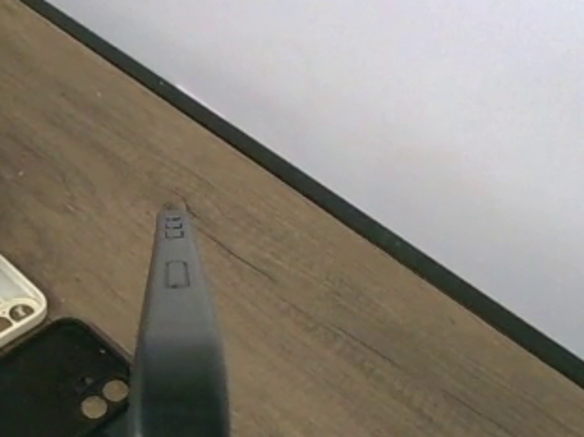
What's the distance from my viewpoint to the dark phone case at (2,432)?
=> About 39.0 cm.
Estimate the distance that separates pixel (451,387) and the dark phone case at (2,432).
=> About 28.4 cm.
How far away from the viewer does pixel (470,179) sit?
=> About 54.5 cm.
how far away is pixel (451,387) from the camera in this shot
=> About 48.8 cm.
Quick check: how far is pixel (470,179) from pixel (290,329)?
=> About 16.9 cm.
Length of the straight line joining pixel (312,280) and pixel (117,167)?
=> About 18.1 cm.
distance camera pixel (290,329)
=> About 49.5 cm.
